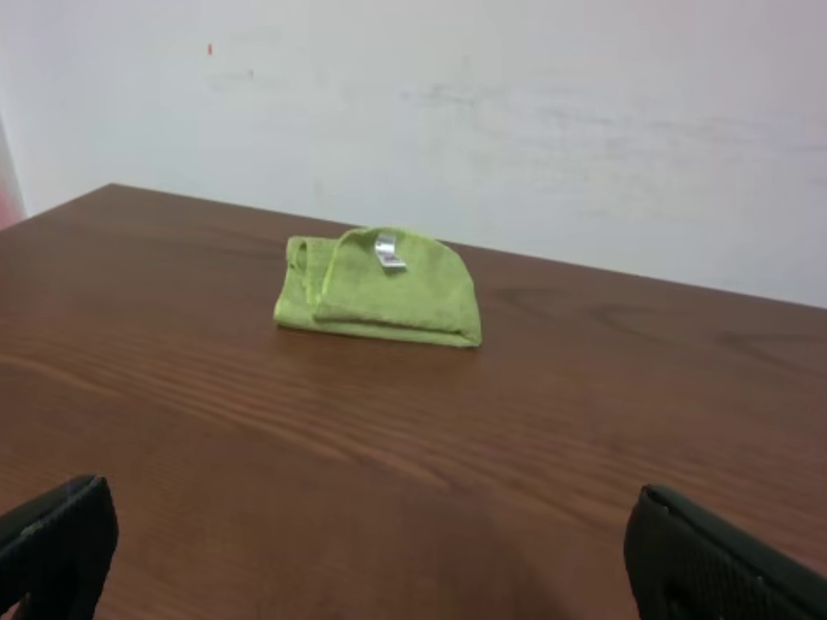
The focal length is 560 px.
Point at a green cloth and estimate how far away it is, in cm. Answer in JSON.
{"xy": [354, 298], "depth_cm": 45.5}
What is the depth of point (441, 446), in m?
0.354
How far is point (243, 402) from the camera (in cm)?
38.0
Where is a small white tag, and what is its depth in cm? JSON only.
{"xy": [385, 241], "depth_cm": 50.0}
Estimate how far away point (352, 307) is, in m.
0.448
